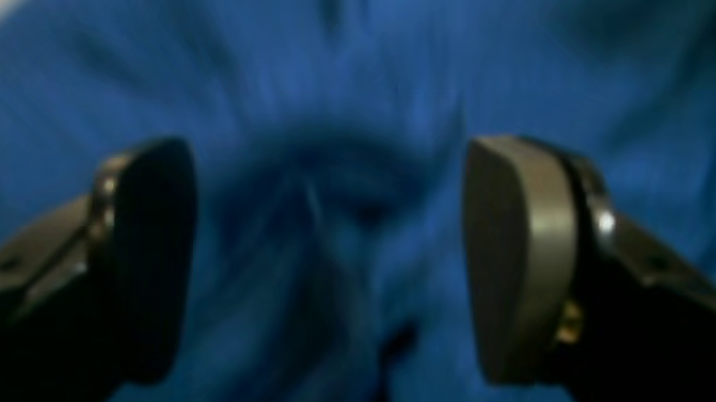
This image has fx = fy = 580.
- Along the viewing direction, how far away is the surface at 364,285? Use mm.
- 173 mm
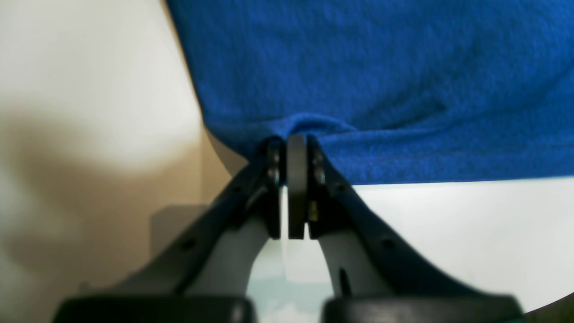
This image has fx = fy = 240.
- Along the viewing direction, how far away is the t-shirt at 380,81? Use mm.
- 151 mm
